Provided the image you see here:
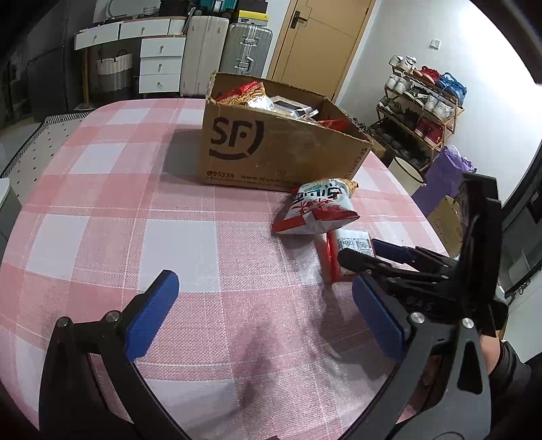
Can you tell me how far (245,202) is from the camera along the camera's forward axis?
0.29m

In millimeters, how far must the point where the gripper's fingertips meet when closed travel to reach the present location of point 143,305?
78

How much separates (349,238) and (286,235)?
0.08 metres

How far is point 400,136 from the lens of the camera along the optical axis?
1.69 m

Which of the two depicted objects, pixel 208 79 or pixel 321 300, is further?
pixel 208 79

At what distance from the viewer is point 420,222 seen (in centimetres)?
39.7

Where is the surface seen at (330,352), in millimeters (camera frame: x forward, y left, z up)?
(176, -68, -148)

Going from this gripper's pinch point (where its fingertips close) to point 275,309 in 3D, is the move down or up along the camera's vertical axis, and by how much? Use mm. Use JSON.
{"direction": "down", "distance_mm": 65}

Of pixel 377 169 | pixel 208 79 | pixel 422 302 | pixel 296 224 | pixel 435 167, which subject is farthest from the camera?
pixel 208 79

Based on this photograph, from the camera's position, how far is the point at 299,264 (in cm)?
24.5

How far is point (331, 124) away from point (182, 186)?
252 millimetres

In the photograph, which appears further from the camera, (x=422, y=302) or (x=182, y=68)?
(x=182, y=68)

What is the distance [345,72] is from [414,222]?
10.149 feet

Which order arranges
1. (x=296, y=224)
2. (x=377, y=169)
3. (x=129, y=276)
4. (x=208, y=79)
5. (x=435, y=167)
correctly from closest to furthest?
(x=129, y=276)
(x=296, y=224)
(x=377, y=169)
(x=435, y=167)
(x=208, y=79)

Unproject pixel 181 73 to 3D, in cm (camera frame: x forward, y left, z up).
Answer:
(153.6, 80.0, 132.0)

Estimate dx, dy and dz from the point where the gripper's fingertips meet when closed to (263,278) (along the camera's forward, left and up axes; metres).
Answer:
(0.090, 0.003, -0.038)

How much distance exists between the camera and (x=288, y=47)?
6.782 ft

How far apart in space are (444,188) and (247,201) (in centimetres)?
168.6

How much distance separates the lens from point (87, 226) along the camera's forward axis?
0.19 m

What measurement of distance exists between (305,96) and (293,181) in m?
0.20

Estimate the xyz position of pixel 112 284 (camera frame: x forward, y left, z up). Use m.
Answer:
(0.162, 0.158, -0.075)

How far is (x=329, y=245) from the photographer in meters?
0.26

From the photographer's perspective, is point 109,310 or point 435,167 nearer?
point 109,310

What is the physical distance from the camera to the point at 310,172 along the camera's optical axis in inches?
11.72

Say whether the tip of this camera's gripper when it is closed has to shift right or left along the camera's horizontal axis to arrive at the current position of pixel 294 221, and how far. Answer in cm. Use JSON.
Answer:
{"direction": "right", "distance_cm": 3.5}

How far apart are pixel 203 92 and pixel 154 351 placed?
212.5cm

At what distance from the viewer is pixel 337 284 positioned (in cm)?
23.8
